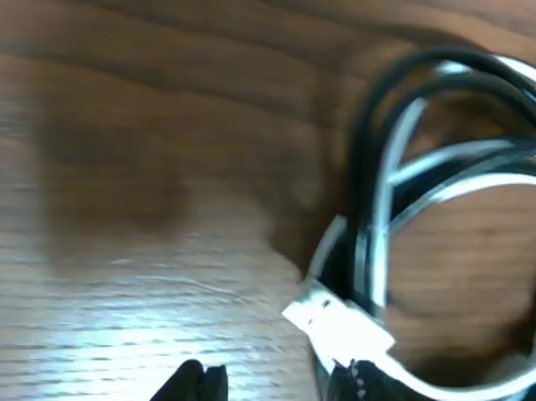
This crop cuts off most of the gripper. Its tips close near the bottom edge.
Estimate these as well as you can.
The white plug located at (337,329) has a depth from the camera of 12 centimetres.
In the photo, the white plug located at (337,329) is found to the right of the gripper.
